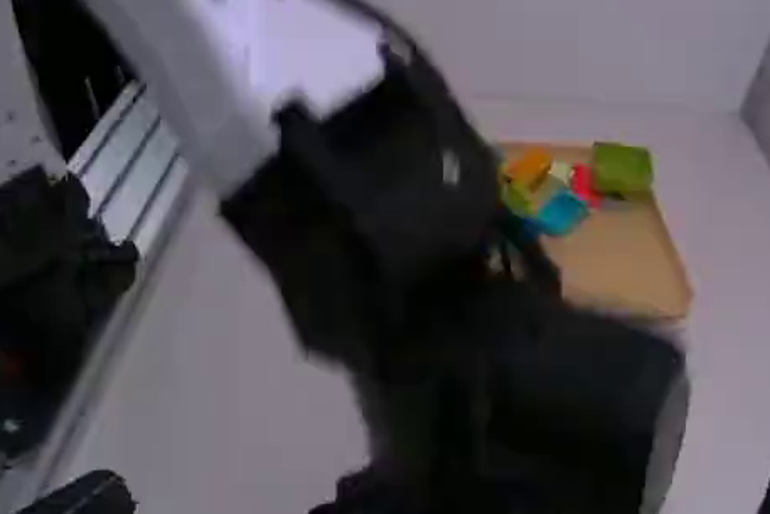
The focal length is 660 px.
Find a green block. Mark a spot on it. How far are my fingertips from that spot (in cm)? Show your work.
Where the fingertips would meet: pixel (449, 504), depth ≈ 9.5 cm
Green block: pixel (620, 165), depth ≈ 72.0 cm
Forward = object depth − fingertip depth = 72.0 − 9.5 = 62.5 cm
Right of the fingertips ≈ 19.1 cm
Down from the fingertips ≈ -14.0 cm
Total distance = √(forward² + right² + down²) = √(62.5² + 19.1² + (-14.0)²) = 66.8 cm
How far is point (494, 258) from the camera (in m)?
0.235
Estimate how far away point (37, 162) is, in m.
0.384
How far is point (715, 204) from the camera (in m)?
0.753
